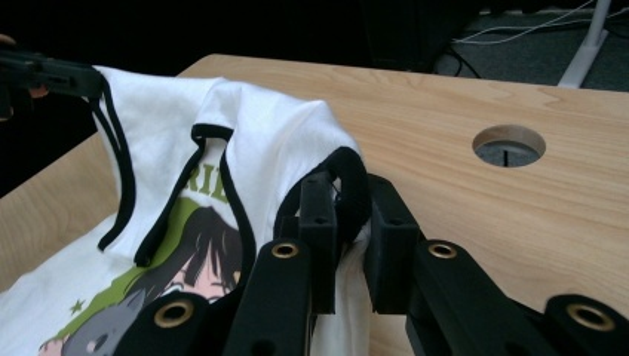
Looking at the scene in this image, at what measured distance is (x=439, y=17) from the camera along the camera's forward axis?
61.09 inches

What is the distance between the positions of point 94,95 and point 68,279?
0.549 feet

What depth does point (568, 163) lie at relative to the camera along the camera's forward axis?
0.23 m

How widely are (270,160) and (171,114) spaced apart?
138 millimetres

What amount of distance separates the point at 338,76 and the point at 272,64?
14.3cm

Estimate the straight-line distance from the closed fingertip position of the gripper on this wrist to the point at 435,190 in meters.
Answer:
0.16

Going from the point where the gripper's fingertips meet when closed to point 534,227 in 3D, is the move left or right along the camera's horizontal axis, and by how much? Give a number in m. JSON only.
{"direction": "right", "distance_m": 0.130}

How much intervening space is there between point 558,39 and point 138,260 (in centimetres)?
190.7

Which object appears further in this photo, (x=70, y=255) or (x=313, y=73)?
(x=313, y=73)

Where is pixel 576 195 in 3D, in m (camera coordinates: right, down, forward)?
(0.170, 0.011, 0.208)

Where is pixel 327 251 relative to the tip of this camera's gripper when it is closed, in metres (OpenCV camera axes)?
(-0.006, 0.010, -0.039)

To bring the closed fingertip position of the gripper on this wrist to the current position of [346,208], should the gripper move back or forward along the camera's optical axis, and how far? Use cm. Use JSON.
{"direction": "back", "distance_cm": 2.5}

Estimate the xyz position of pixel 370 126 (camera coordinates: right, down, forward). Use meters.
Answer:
(0.056, -0.050, 0.320)

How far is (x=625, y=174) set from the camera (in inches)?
8.15

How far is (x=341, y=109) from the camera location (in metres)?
0.36

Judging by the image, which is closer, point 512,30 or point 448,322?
point 448,322

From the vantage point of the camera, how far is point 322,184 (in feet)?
0.30

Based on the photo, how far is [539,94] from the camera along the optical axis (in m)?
0.28

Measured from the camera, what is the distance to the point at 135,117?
0.878 feet

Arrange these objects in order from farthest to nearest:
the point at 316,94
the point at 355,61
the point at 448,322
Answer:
the point at 355,61 > the point at 316,94 > the point at 448,322

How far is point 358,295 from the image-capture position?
0.10 m

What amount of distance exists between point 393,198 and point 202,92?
196 millimetres

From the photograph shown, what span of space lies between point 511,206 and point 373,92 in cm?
19.7

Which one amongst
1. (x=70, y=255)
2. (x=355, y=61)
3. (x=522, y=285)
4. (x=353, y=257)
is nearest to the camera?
(x=353, y=257)

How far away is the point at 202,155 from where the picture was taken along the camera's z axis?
0.26 meters

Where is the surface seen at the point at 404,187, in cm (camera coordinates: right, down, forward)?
(7.1, 0.8, 25.5)

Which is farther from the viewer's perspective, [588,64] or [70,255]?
[588,64]
